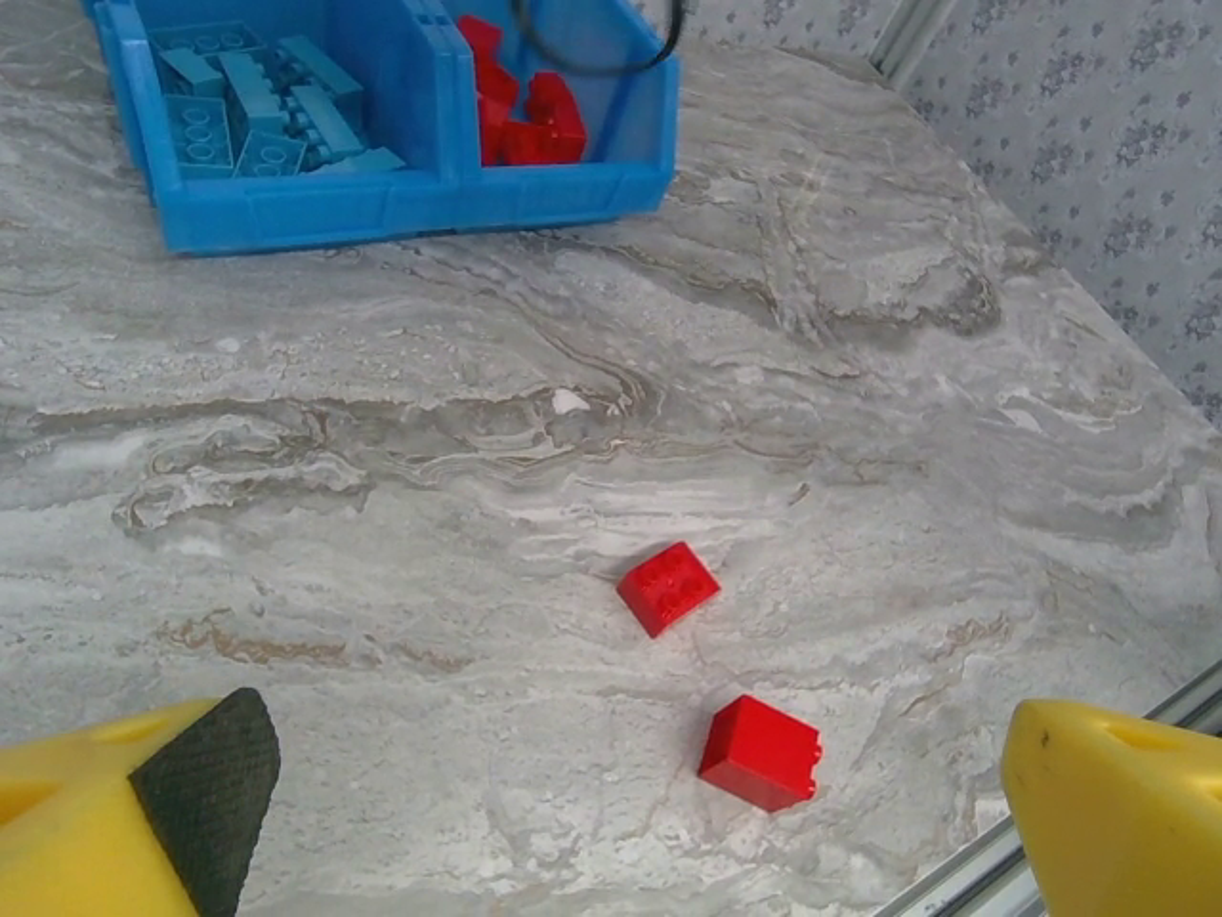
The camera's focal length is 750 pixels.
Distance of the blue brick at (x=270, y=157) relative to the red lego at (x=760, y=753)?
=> The straight-line distance between the red lego at (x=760, y=753) and the blue brick at (x=270, y=157) is 415 millimeters.
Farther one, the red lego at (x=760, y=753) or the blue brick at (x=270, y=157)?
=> From the camera's viewpoint, the farther of the red lego at (x=760, y=753) and the blue brick at (x=270, y=157) is the blue brick.
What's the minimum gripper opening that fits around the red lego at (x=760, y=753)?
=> The breadth of the red lego at (x=760, y=753) is about 49 millimeters.
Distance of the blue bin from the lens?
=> From the viewpoint of this photo, the blue bin is 417 millimeters away.
